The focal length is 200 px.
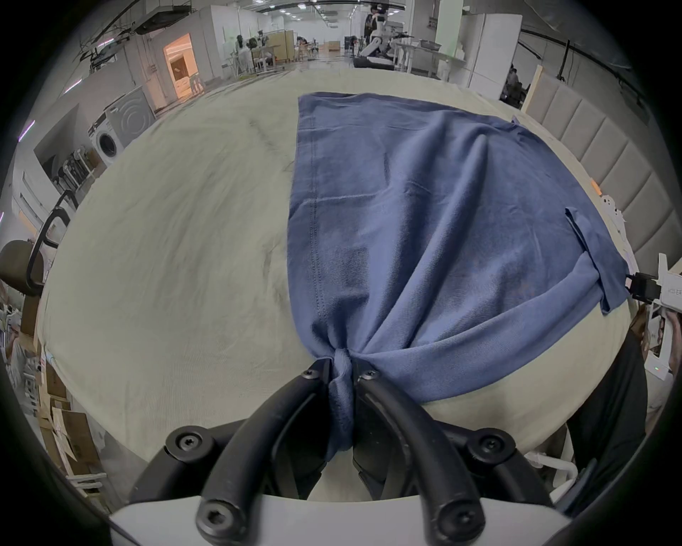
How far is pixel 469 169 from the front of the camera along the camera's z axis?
184 millimetres

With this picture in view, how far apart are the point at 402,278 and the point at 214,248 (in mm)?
152

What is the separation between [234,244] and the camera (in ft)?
0.494

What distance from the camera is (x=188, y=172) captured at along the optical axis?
0.614ft

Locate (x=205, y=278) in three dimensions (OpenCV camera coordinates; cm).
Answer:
(-11.0, 0.4, 14.0)

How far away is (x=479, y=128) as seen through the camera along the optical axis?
23.4 cm

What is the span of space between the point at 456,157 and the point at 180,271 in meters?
0.315

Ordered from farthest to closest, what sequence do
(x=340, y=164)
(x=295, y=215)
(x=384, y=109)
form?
(x=384, y=109), (x=340, y=164), (x=295, y=215)

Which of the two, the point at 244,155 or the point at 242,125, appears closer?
the point at 244,155

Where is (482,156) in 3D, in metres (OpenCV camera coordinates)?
(0.179, -0.148, 0.187)

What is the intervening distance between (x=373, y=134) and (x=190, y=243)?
0.760ft

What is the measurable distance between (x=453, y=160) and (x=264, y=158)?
21.7 centimetres

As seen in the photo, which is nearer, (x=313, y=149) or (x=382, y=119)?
(x=313, y=149)

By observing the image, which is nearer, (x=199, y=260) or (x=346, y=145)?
(x=199, y=260)

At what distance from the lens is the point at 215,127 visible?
24.5cm

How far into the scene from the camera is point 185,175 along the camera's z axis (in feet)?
0.608

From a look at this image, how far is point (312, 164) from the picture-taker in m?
0.172

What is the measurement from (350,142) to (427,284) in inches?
6.80

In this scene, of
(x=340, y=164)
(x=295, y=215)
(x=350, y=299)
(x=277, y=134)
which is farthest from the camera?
(x=277, y=134)

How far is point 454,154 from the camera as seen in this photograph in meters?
0.194

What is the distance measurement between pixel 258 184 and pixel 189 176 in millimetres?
112

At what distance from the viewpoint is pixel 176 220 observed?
154 millimetres

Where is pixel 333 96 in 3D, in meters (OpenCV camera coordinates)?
(-0.013, -0.306, 0.260)
